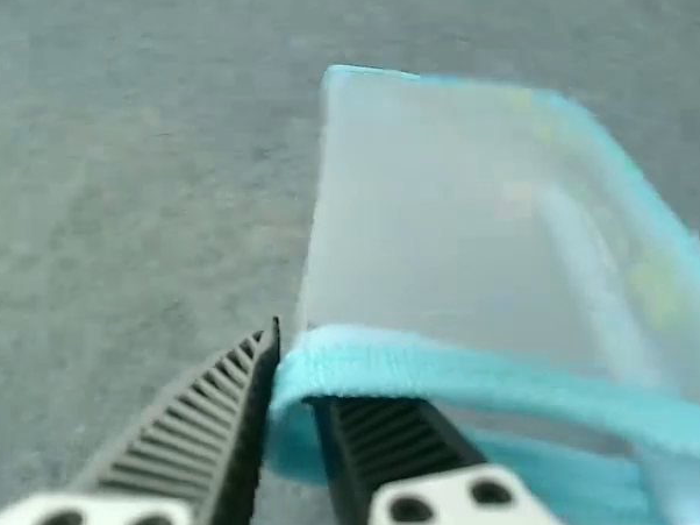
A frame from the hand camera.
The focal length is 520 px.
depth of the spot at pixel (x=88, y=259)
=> roughly 8.6 inches
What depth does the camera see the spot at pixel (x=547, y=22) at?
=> roughly 11.9 inches
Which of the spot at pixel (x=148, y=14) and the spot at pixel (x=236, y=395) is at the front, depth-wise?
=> the spot at pixel (x=236, y=395)
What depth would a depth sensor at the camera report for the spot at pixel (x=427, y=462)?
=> roughly 3.3 inches
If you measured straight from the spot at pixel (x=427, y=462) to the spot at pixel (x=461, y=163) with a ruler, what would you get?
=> roughly 6.7 inches
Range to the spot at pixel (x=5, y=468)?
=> roughly 6.9 inches
